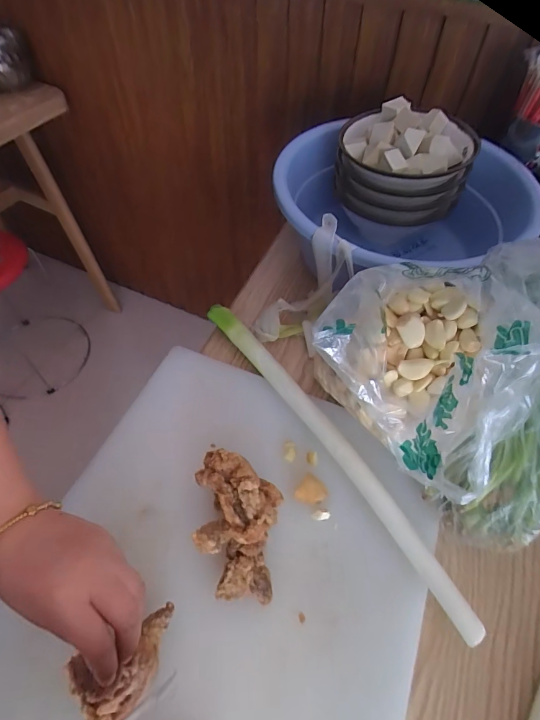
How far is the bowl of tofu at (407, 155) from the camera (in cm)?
57.2
